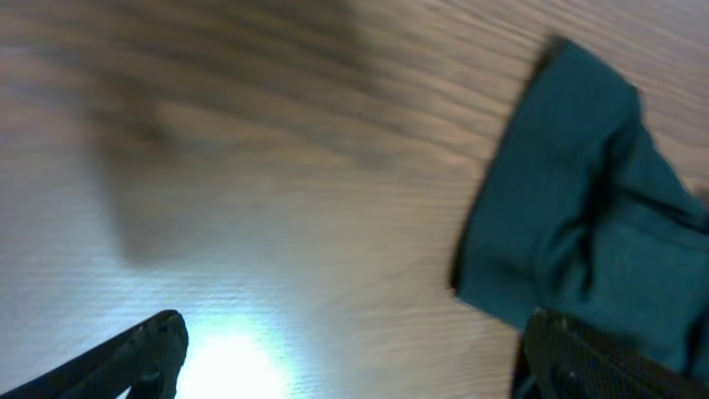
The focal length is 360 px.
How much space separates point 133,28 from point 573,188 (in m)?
0.261

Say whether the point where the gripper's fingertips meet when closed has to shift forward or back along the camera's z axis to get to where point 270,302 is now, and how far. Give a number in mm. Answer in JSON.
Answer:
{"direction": "forward", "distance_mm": 77}

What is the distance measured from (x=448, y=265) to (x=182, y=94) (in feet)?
0.538

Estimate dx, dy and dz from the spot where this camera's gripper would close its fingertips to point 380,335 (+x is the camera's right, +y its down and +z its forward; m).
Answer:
(0.014, 0.041, 0.104)

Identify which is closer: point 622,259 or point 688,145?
point 622,259

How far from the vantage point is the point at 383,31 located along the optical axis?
0.591ft

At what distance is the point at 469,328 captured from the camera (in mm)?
226

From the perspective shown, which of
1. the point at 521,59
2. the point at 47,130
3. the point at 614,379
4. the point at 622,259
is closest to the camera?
the point at 614,379

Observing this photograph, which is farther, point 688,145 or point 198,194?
point 688,145

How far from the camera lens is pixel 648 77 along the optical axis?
27.2 cm

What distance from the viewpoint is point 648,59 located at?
0.884 ft

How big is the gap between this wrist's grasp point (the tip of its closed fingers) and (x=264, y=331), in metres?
0.093

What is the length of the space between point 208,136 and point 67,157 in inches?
2.01

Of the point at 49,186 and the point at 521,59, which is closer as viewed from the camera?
the point at 49,186

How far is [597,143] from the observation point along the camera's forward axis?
245 millimetres

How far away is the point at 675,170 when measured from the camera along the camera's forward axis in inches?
11.87

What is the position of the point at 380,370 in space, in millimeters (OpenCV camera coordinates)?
(13, 96, 202)

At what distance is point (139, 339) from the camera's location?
2.93 inches

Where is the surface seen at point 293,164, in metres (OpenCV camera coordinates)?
(-0.030, -0.017, 0.169)

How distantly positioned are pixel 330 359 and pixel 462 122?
149 millimetres

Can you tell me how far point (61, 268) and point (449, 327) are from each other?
0.642 ft

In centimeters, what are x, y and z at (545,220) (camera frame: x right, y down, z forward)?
(12.3, 1.3, 23.4)

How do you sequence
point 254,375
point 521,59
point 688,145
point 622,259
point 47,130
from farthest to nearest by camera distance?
point 688,145, point 622,259, point 521,59, point 254,375, point 47,130

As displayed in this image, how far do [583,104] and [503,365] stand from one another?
0.597 ft

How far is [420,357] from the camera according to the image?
0.213 m

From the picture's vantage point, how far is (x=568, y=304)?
0.796 ft

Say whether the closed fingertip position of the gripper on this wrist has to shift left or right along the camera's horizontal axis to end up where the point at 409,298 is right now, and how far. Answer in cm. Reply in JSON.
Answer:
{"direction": "right", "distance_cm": 3.1}
